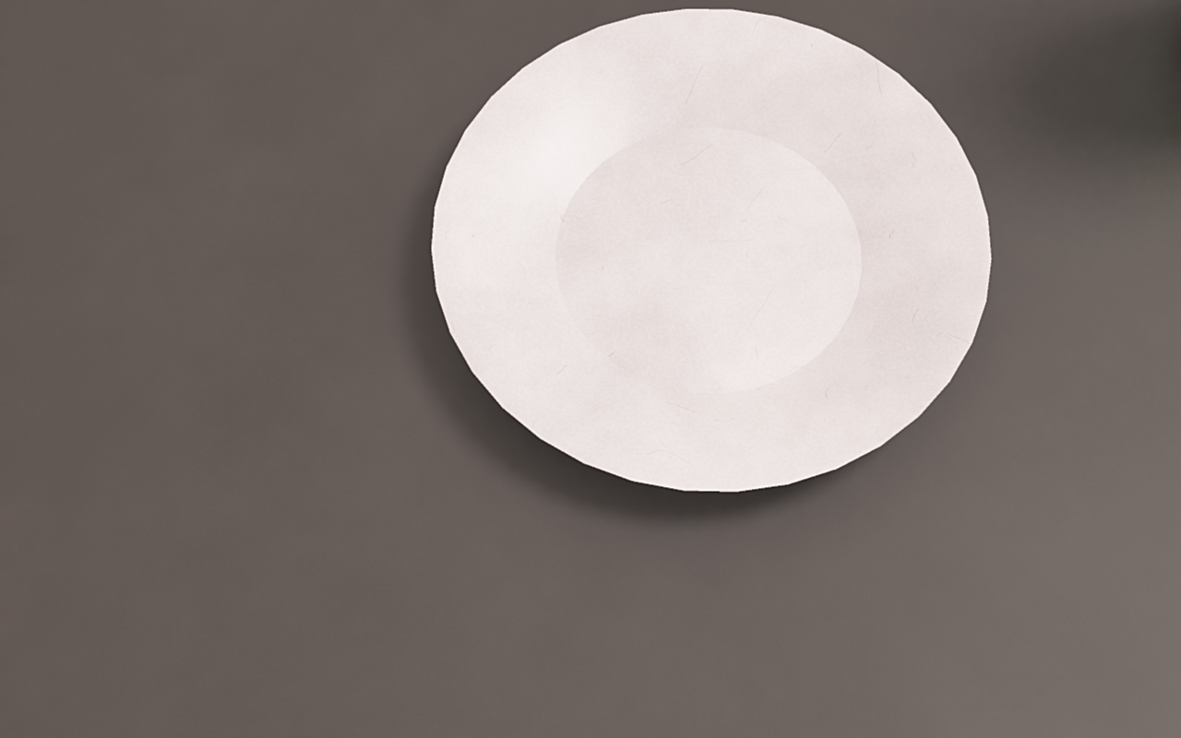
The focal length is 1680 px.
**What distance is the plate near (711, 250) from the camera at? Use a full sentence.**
The plate near (711, 250) has a depth from the camera of 0.496 m.

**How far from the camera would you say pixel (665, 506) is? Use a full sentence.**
From the viewpoint of this photo, pixel (665, 506) is 0.465 m away.

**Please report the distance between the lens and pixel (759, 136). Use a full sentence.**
The distance between the camera and pixel (759, 136) comes out to 0.514 m.

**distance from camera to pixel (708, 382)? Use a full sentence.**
Pixel (708, 382) sits 0.477 m from the camera.

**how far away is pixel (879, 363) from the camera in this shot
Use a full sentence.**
The depth of pixel (879, 363) is 0.471 m.

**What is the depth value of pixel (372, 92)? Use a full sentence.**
The depth of pixel (372, 92) is 0.528 m.

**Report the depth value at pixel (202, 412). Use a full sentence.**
The range from the camera to pixel (202, 412) is 0.480 m.

